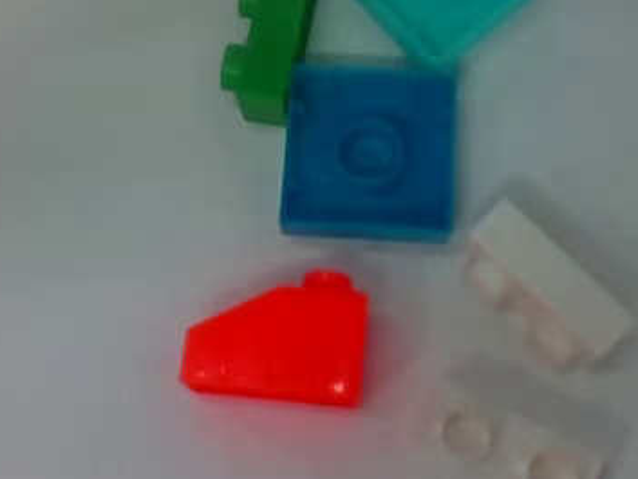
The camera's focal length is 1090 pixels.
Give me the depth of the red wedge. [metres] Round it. About 0.19 metres
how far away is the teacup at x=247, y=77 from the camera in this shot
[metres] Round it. I can't find the teacup in this picture.
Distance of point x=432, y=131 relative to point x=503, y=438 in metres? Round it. About 0.06 metres
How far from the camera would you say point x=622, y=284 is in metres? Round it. About 0.21 metres
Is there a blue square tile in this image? Yes
